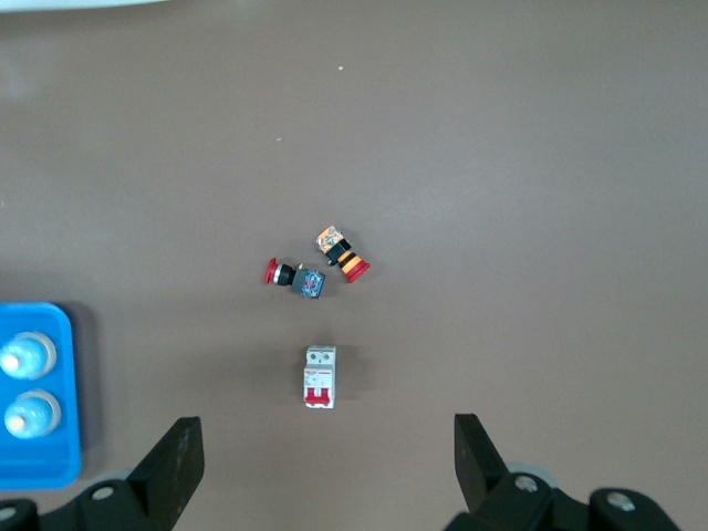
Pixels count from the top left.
**fingertips—the white breaker distance? (Unit: inches) Number only.**
15.4

